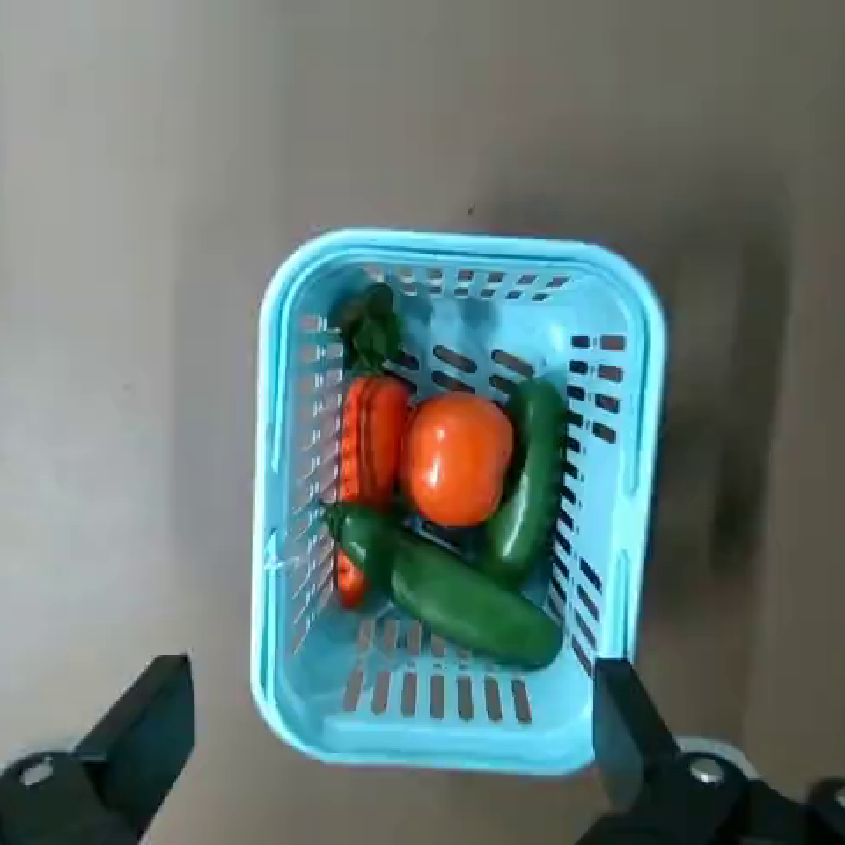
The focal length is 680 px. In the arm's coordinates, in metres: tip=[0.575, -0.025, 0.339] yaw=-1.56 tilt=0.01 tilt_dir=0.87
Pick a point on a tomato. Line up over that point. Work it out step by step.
Tomato: at (458, 439)
Going straight down, the gripper lands at: (427, 466)
Offset right in the picture ≈ 0.019 m
Offset up in the picture ≈ 0.017 m
Picture right, in the arm's axes = (cos(yaw), sin(yaw)) = (cos(-1.56), sin(-1.56)) = (0.011, -1.000)
Picture up, in the arm's axes = (-sin(yaw), cos(yaw)) = (1.000, 0.011)
Move = offset right · picture right + offset up · picture up = 0.019 · (0.011, -1.000) + 0.017 · (1.000, 0.011) = (0.017, -0.019) m
Goal = tip + move = (0.575, -0.025) + (0.017, -0.019) = (0.592, -0.044) m
Length of the move = √(0.017² + (-0.019)²) = 0.025 m
Lined up before the move (within 0.02 m)? 0.025 ≥ 0.02, so no
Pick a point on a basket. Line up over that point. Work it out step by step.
Basket: at (356, 687)
Going straight down, the gripper lands at: (427, 466)
Offset right in the picture ≈ -0.044 m
Offset up in the picture ≈ -0.129 m
Picture right, in the arm's axes = (cos(yaw), sin(yaw)) = (cos(-1.56), sin(-1.56)) = (0.011, -1.000)
Picture up, in the arm's axes = (-sin(yaw), cos(yaw)) = (1.000, 0.011)
Move = offset right · picture right + offset up · picture up = -0.044 · (0.011, -1.000) + (-0.129) · (1.000, 0.011) = (-0.129, 0.043) m
Goal = tip + move = (0.575, -0.025) + (-0.129, 0.043) = (0.446, 0.018) m
Length of the move = √((-0.129)² + 0.043²) = 0.136 m
Lined up before the move (within 0.02 m)? 0.136 ≥ 0.02, so no
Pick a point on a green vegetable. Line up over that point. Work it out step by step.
Green vegetable: at (462, 606)
Going straight down, the gripper lands at: (427, 466)
Offset right in the picture ≈ 0.020 m
Offset up in the picture ≈ -0.089 m
Picture right, in the arm's axes = (cos(yaw), sin(yaw)) = (cos(-1.56), sin(-1.56)) = (0.011, -1.000)
Picture up, in the arm's axes = (-sin(yaw), cos(yaw)) = (1.000, 0.011)
Move = offset right · picture right + offset up · picture up = 0.020 · (0.011, -1.000) + (-0.089) · (1.000, 0.011) = (-0.089, -0.021) m
Goal = tip + move = (0.575, -0.025) + (-0.089, -0.021) = (0.486, -0.046) m
Length of the move = √((-0.089)² + (-0.021)²) = 0.091 m
Lined up before the move (within 0.02 m)? 0.091 ≥ 0.02, so no
